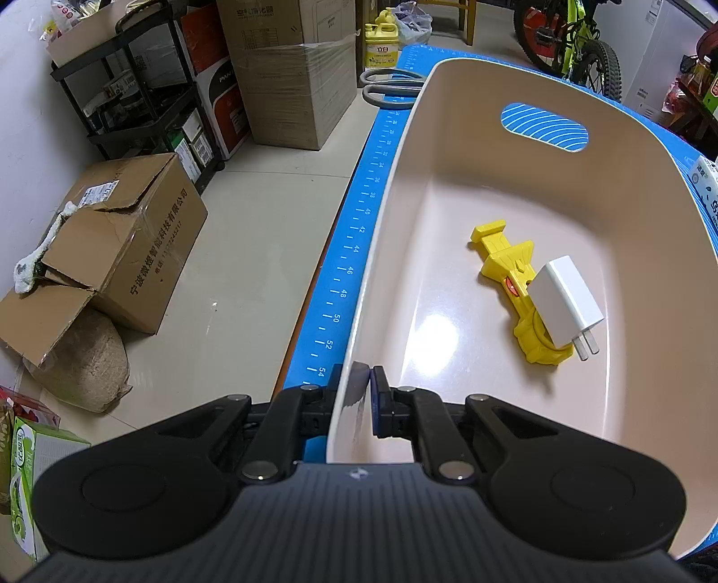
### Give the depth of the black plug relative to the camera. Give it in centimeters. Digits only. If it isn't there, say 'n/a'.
n/a

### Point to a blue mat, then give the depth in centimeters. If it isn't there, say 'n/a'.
(354, 250), 24.7 cm

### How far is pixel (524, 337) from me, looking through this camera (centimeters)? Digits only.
20.6

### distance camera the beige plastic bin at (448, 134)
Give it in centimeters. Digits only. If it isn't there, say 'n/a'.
24.8

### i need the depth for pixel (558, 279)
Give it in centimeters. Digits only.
17.0

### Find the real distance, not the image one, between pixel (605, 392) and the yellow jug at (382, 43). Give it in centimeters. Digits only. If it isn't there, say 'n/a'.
141.6

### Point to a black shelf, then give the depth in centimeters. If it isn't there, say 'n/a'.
(134, 90), 60.6 cm

